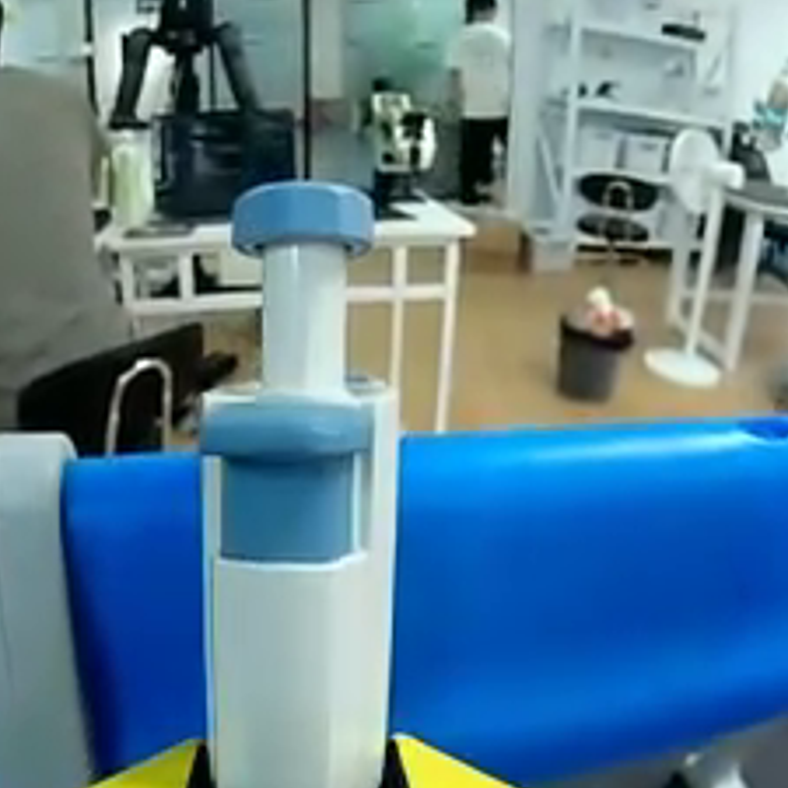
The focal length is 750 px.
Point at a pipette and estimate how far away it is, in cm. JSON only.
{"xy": [292, 747], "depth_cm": 9.1}
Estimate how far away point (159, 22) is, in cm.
240.0
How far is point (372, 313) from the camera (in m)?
3.246
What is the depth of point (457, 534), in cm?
12.0
